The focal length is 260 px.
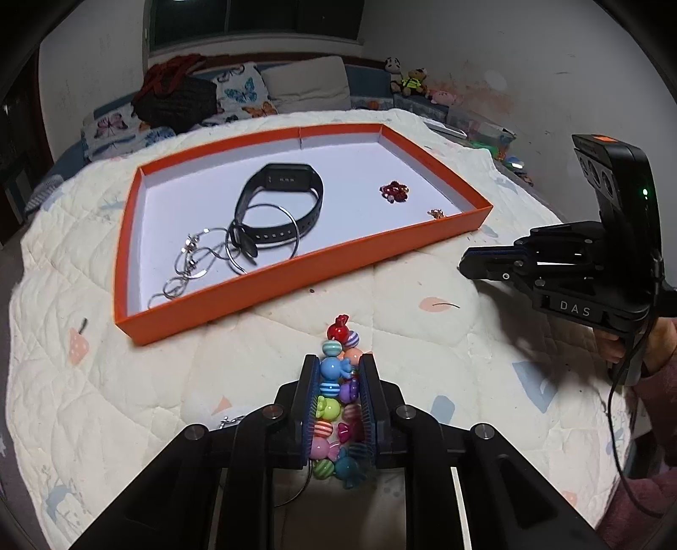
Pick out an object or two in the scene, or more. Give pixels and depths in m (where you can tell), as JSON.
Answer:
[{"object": "chain", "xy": [199, 262]}, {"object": "candy-bead bracelet", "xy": [338, 393]}, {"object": "black watch band", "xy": [279, 207]}, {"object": "orange tray", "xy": [296, 275], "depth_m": 0.144}, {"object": "dark bag", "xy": [177, 99], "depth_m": 0.900}, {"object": "red bead charm", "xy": [393, 191], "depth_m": 0.225}]

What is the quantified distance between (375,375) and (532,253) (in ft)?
0.501

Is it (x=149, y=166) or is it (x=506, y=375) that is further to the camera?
(x=149, y=166)

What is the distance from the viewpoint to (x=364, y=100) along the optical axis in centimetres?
167.7

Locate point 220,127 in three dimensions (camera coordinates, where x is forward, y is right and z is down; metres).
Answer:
(0.304, -0.178, -0.250)

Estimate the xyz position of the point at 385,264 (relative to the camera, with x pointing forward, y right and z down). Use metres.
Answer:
(0.181, 0.033, -0.021)

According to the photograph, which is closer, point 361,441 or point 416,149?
point 361,441

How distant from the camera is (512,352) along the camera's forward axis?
0.481 feet

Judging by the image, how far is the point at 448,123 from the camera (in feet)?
4.634

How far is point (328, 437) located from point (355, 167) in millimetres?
250

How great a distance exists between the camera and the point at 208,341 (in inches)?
5.21

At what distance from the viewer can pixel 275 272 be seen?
5.24 inches

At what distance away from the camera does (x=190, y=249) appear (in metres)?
0.164

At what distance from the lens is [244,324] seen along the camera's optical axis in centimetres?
14.2

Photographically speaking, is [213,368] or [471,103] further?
[471,103]

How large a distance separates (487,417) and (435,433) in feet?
0.275

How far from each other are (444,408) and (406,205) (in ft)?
0.580

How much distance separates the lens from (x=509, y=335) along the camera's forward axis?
0.510 feet
